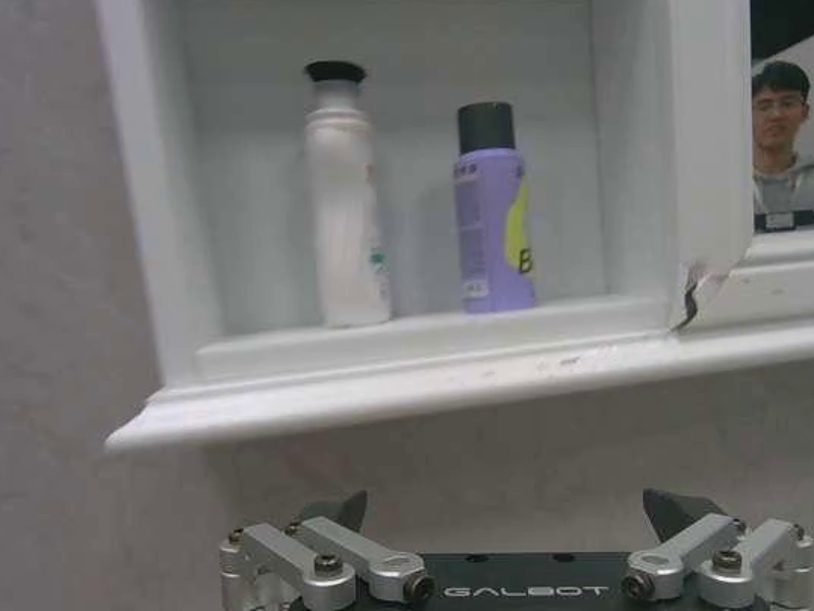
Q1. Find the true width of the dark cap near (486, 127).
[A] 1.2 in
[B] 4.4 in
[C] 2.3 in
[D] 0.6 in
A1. [A] 1.2 in

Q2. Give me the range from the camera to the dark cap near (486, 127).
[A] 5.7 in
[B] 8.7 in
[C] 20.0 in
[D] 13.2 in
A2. [D] 13.2 in

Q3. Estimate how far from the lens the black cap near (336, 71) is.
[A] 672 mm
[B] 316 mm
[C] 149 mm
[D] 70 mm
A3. [B] 316 mm

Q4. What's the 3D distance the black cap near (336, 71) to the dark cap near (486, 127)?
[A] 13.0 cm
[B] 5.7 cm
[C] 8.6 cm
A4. [C] 8.6 cm

